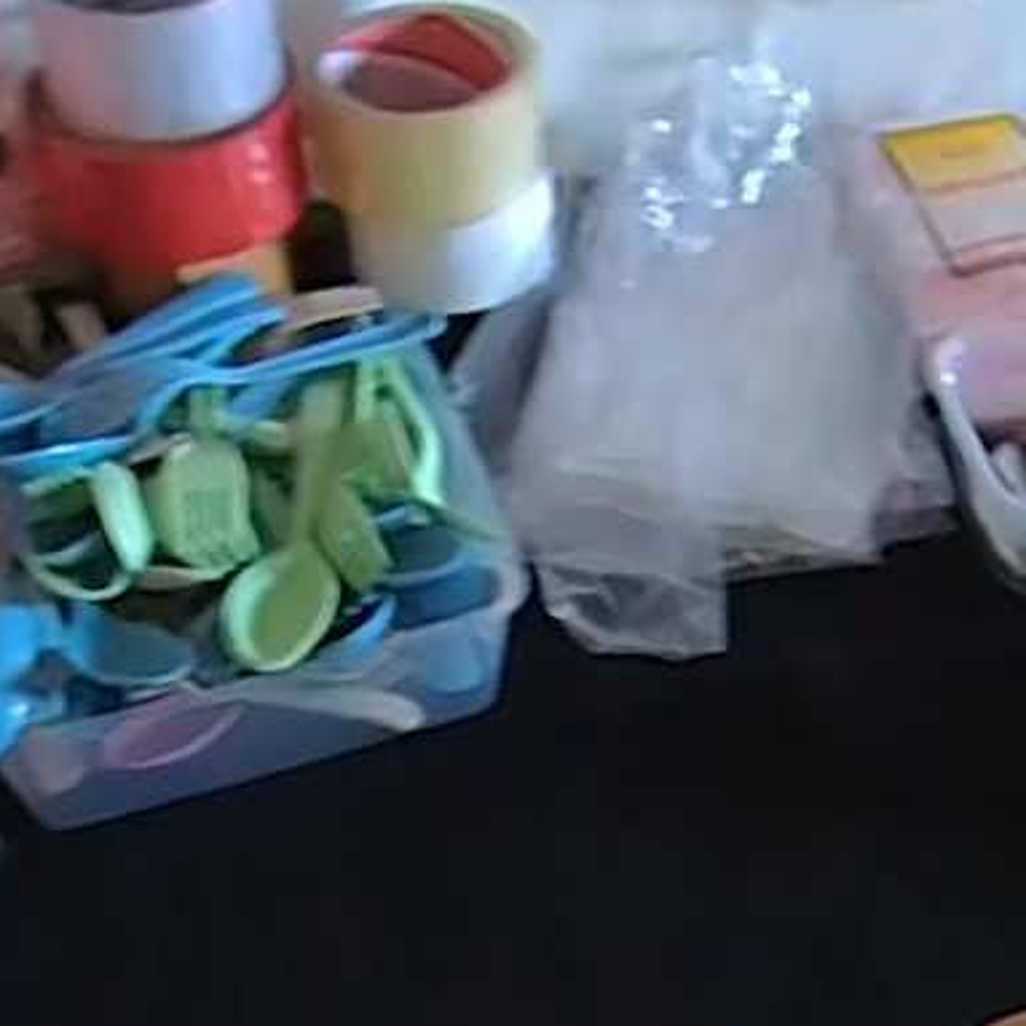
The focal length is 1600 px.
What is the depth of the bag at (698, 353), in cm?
67.2
